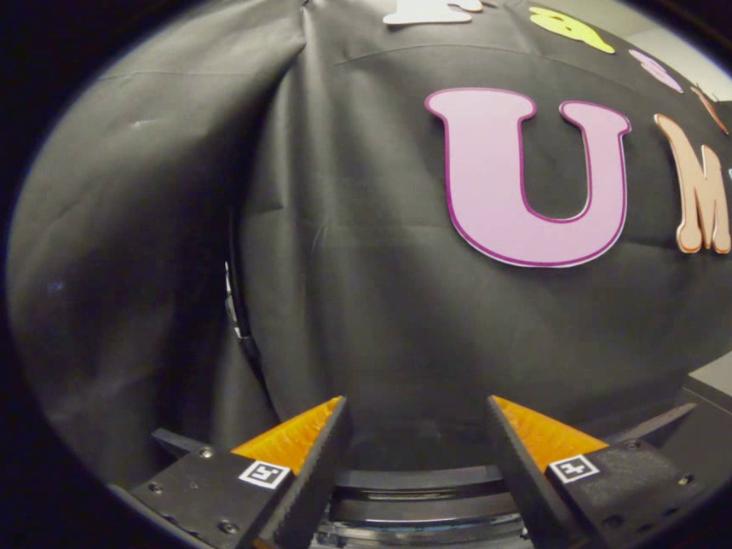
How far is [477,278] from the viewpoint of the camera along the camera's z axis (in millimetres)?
324

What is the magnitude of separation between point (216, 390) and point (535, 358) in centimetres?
42.1

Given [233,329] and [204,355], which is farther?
[233,329]

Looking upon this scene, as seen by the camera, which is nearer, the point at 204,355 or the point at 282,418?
the point at 204,355

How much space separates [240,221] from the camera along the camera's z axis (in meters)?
0.322

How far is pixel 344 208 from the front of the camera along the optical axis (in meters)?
0.345

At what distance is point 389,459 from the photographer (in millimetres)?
382

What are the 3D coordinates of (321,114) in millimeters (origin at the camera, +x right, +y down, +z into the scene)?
(-76, -259, 334)

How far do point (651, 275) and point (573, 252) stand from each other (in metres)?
0.163

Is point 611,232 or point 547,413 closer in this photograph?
point 611,232

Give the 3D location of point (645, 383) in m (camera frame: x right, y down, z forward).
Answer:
(0.479, 0.218, 0.262)

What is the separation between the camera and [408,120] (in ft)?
1.059

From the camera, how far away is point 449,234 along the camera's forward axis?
327mm

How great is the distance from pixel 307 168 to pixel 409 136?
0.140m

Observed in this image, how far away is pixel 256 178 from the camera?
31.5 centimetres

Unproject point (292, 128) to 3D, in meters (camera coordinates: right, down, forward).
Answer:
(-0.109, -0.223, 0.319)

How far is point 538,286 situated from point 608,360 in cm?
19.5

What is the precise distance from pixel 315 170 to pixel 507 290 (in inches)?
11.90

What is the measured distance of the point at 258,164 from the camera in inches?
12.34

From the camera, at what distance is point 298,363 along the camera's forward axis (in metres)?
0.325

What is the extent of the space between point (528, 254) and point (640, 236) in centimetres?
19.7
